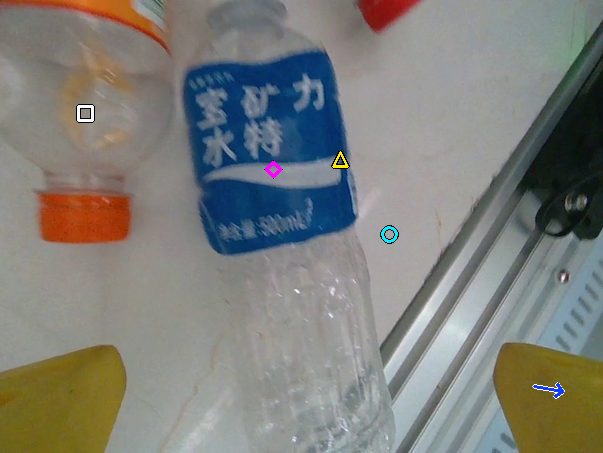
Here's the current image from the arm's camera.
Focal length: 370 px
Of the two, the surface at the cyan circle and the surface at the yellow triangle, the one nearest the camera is the surface at the yellow triangle.
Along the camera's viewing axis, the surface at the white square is 120mm out.
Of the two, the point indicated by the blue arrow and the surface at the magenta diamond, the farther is the surface at the magenta diamond.
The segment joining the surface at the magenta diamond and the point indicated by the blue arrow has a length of 96mm.
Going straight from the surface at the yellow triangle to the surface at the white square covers 88mm.
